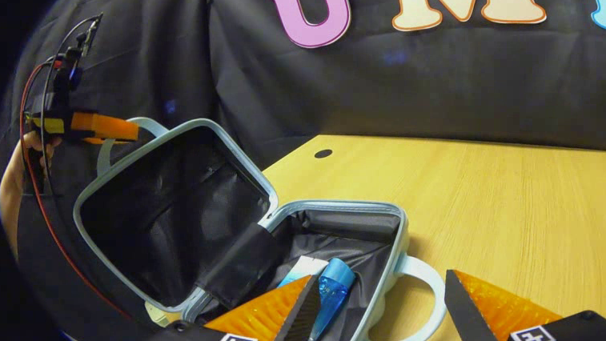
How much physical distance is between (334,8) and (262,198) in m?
0.60

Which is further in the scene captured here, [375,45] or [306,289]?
[375,45]

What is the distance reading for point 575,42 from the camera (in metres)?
0.26

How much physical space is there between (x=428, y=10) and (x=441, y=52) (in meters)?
0.13

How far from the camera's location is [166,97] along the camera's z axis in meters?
0.85

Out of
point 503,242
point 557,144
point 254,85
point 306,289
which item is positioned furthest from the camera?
point 254,85

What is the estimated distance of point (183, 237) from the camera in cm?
38.2

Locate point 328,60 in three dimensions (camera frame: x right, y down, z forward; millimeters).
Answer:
(58, -372, 704)

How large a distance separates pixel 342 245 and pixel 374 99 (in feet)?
1.61

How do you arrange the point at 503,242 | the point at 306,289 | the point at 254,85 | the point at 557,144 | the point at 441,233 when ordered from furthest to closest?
the point at 254,85
the point at 557,144
the point at 441,233
the point at 503,242
the point at 306,289

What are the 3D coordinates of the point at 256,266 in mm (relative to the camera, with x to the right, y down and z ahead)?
(-86, 176, 399)

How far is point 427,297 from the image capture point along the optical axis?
0.898ft

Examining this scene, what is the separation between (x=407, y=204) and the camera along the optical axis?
0.46 m

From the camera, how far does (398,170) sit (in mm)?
576

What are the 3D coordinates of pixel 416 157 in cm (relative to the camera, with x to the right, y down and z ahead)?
(28.6, -3.9, 60.2)

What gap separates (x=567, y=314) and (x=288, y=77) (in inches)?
38.45

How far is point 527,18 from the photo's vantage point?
12.19 inches

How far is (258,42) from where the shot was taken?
2.688ft

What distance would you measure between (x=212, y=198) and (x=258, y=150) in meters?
0.64

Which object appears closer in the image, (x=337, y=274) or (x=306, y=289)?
(x=306, y=289)

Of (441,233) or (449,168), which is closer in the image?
(441,233)

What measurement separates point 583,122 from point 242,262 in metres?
0.84

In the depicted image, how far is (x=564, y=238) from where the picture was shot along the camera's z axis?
226 mm
